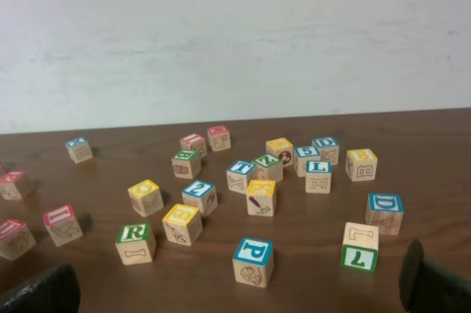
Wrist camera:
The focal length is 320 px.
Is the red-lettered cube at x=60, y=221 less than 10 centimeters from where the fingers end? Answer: No.
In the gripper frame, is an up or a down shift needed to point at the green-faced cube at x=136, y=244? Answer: Down.
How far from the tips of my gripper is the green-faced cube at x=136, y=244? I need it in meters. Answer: 0.244 meters.
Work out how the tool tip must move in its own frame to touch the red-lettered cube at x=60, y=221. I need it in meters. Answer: 0.196 meters left, 0.123 meters down, 0.226 meters forward.
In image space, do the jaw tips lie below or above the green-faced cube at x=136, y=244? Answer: Below.
